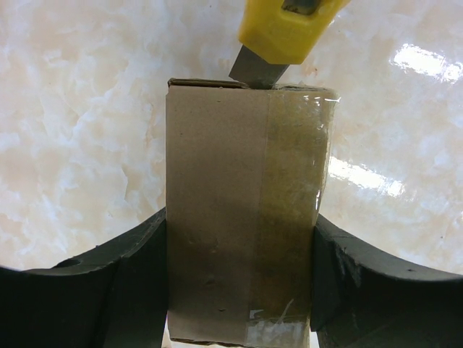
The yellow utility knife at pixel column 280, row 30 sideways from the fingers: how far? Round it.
right 1 cm

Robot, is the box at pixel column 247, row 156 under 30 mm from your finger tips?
nope

